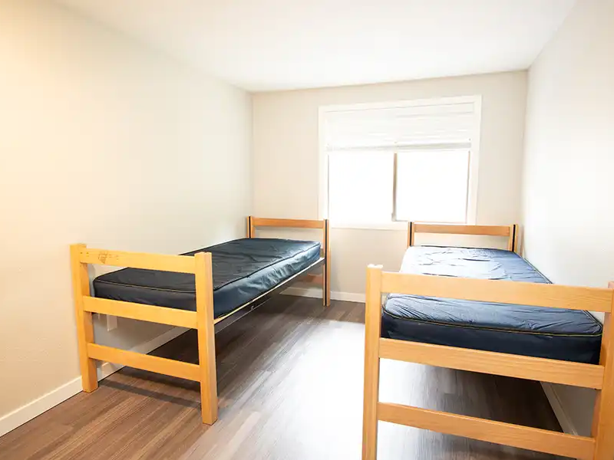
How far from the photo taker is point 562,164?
206cm

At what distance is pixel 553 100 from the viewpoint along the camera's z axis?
2282mm

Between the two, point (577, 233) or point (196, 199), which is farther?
point (196, 199)

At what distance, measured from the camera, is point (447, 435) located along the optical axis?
178 centimetres

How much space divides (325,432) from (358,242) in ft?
7.32

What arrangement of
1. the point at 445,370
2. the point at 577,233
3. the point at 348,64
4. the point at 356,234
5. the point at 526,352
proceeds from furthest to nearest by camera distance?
the point at 356,234
the point at 348,64
the point at 445,370
the point at 577,233
the point at 526,352

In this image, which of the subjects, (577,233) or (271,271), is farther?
(271,271)

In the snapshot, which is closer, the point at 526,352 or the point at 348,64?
the point at 526,352

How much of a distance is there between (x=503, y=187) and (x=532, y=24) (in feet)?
4.64

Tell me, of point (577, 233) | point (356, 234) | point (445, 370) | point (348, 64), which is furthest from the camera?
point (356, 234)

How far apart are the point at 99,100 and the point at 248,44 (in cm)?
104

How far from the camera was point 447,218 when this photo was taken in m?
3.57

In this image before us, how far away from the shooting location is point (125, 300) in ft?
6.76

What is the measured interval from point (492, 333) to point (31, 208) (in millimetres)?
2250

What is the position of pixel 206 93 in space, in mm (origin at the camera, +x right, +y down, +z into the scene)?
(-880, -1199, 3262)

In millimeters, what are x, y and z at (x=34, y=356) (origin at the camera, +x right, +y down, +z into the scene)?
(-1421, 662, 1949)

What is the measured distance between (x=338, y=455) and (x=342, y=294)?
2339 millimetres

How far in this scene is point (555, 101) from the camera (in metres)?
2.25

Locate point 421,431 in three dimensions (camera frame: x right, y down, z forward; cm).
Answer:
(56, 98, 178)

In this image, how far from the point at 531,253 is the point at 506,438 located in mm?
1770

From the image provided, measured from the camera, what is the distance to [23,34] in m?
1.86

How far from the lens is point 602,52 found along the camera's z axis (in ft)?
5.20

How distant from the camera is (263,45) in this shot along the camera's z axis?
2597 millimetres
